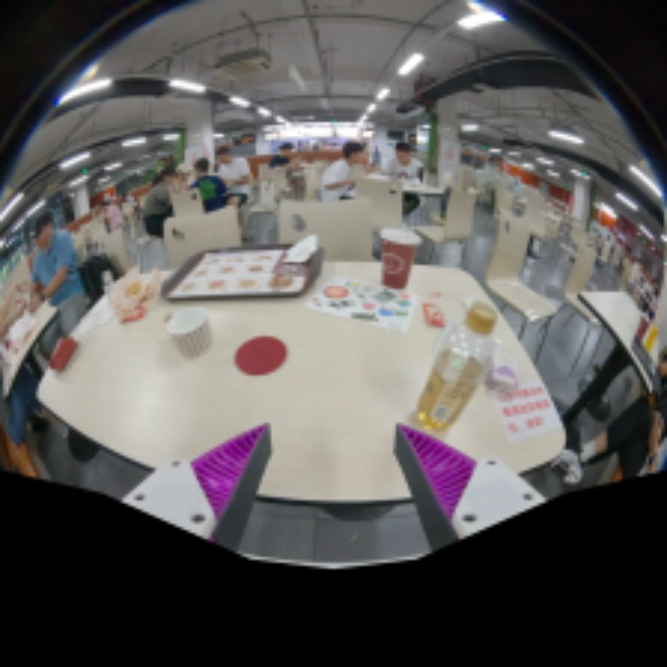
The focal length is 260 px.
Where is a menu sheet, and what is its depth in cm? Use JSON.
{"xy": [379, 308], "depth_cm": 52.2}
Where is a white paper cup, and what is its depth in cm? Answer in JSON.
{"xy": [192, 320], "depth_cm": 43.1}
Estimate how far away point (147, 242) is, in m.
2.099
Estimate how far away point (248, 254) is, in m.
0.731
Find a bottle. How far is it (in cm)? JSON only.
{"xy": [463, 352], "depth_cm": 21.7}
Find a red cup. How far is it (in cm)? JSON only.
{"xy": [400, 245], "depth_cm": 51.1}
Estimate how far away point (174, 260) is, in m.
0.890
